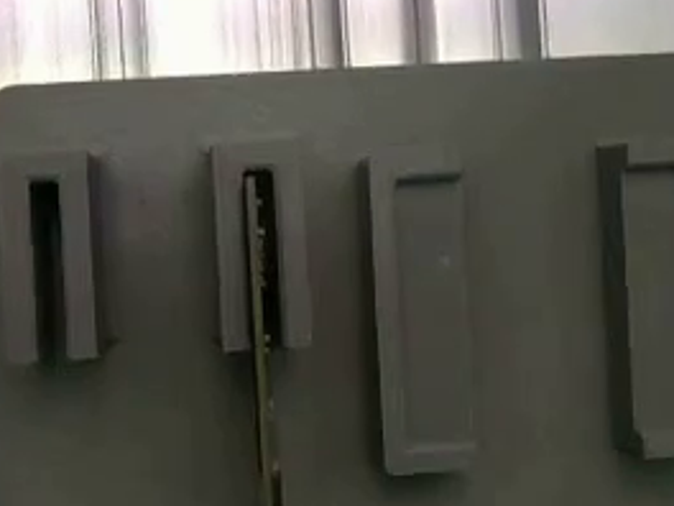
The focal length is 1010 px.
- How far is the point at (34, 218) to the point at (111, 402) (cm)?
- 4.1 cm
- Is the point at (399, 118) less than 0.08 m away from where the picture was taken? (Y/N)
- N
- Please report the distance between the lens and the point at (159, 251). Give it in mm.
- 189 mm
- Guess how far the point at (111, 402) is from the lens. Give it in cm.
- 18.9 cm
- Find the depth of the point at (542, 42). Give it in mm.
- 206 mm
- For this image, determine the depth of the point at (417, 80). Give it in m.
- 0.195 m
